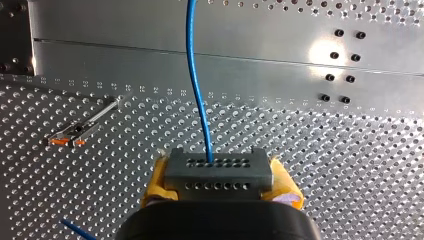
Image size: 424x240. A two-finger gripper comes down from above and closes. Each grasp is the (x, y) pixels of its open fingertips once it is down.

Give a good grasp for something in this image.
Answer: [[48, 115], [103, 149]]

